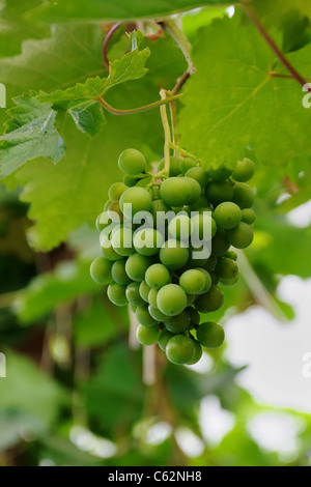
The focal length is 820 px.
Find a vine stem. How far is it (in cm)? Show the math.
Pixel: (166, 134)
Edges: (163, 89), (168, 175)
Apparent size = √((168 - 163)² + (175 - 89)²) = 86 px
Real size ≈ 4.8 cm
Distance from the camera = focal length × real size / apparent size = 820 × 4.8 / 86 = 45.8 cm
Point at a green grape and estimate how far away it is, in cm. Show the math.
Pixel: (135, 201)
Edges: (121, 209), (148, 193)
Apparent size = √((148 - 121)² + (209 - 193)²) = 31 px
Real size ≈ 1.6 cm
Distance from the camera = focal length × real size / apparent size = 820 × 1.6 / 31 = 42.3 cm
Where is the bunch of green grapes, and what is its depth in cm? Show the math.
Pixel: (171, 250)
Edges: (169, 360), (184, 156)
Apparent size = √((184 - 169)² + (360 - 156)²) = 205 px
Real size ≈ 10.9 cm
Distance from the camera = focal length × real size / apparent size = 820 × 10.9 / 205 = 43.6 cm
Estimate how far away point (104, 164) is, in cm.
56.3
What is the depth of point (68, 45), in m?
0.54
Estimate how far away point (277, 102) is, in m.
0.47
